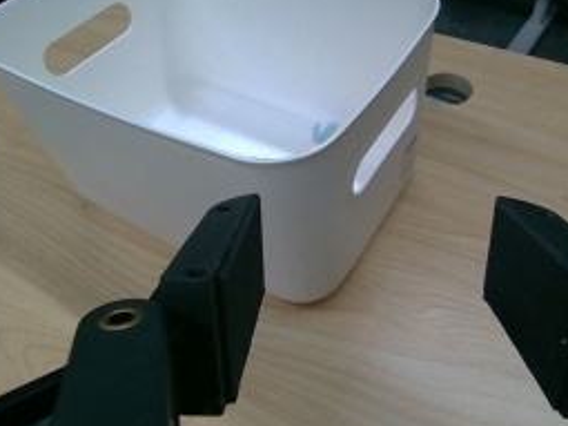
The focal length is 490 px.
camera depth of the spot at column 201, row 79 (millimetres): 468
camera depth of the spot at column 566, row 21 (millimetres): 1535
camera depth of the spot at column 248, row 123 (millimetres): 444
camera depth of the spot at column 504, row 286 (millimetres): 92
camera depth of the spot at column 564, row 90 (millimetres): 427
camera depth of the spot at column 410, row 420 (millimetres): 273
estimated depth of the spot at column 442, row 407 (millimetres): 275
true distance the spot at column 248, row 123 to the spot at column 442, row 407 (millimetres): 286
